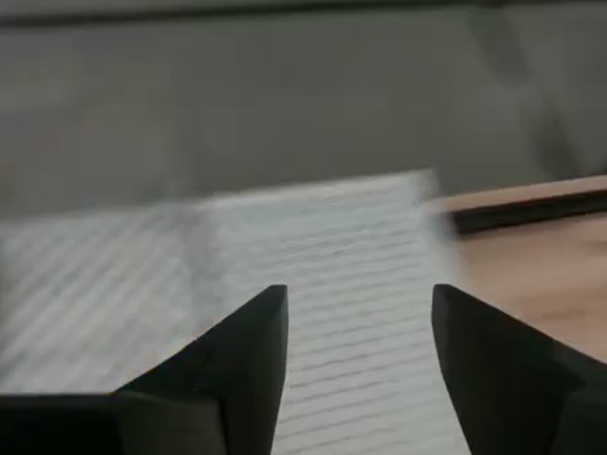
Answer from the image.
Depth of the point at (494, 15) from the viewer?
About 188.8 centimeters
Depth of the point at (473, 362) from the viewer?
About 8.2 centimeters
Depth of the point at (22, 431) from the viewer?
About 3.6 centimeters
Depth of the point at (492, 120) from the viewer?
About 163.2 centimeters
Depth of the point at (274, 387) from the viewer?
About 8.7 centimeters
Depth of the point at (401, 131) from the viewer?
About 158.1 centimeters
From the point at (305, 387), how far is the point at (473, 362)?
About 16.8 centimeters
